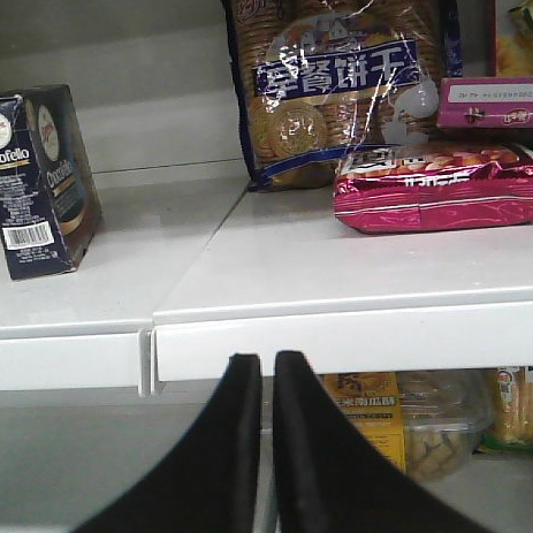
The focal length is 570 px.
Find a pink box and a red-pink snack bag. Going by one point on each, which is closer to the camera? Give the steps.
Pink box: pixel (474, 103), depth ≈ 38.9 cm
Red-pink snack bag: pixel (433, 184), depth ≈ 33.7 cm
Comparison: 33.7 < 38.9
Closer: red-pink snack bag
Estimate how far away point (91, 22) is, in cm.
59.6
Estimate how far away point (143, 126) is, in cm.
62.8
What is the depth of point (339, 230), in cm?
38.7
